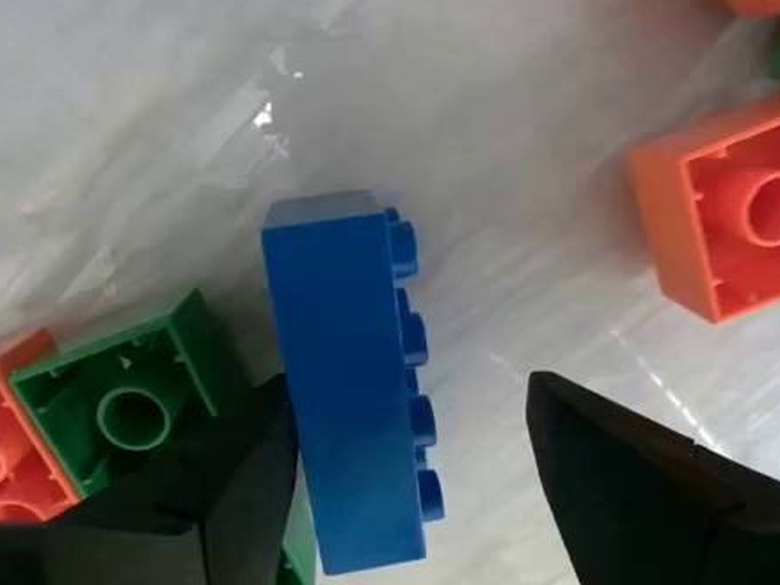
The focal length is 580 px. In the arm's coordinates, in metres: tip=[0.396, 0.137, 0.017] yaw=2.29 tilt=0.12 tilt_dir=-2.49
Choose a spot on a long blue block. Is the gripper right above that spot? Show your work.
Long blue block: pixel (350, 390)
Going straight down, the gripper lands at: (429, 402)
Gap right in the picture ~ -0.015 m
Gap up in the picture ~ 0.008 m
Picture right, in the arm's axes = (cos(yaw), sin(yaw)) = (cos(2.29), sin(2.29)) = (-0.659, 0.752)
Picture up, in the arm's axes = (-sin(yaw), cos(yaw)) = (-0.752, -0.659)
Move = gap right * picture right + gap up * picture up = -0.015 * (-0.659, 0.752) + 0.008 * (-0.752, -0.659) = (0.004, -0.017) m
New position = tip + move = (0.396, 0.137) + (0.004, -0.017) = (0.400, 0.120) m
Length of the move = sqrt(0.004**2 + (-0.017)**2) = 0.017 m
Lined up (within 0.02 m)? 0.017 < 0.02, so yes
